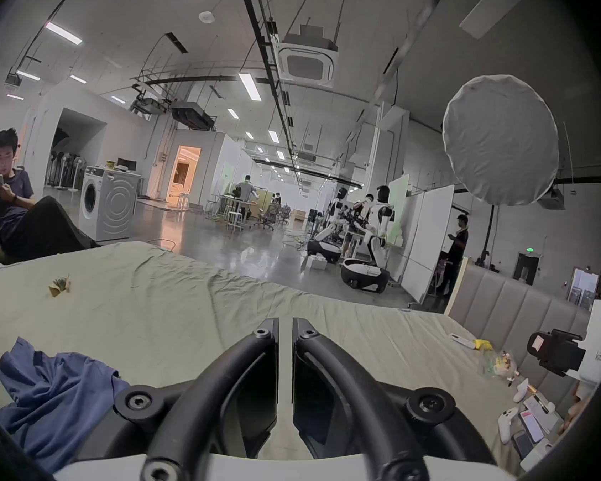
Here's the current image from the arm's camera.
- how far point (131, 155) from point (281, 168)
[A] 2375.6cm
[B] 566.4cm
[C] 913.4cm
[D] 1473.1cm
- B
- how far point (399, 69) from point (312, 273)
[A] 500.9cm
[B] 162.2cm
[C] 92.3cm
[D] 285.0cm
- A
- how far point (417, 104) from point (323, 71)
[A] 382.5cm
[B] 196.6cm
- A
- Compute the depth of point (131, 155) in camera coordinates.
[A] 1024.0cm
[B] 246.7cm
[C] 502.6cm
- C
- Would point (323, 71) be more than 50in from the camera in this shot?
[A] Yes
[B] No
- A
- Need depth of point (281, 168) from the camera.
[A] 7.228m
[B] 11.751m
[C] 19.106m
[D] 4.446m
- A
